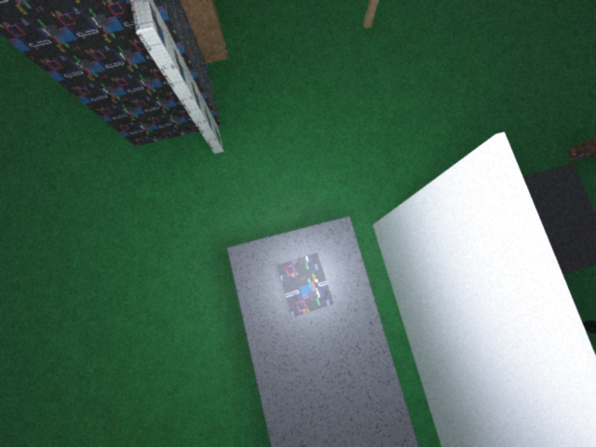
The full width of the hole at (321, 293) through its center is 42 mm.
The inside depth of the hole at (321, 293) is 4 mm.
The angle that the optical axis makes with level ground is 80 degrees.
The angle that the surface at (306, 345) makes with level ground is 0 degrees.
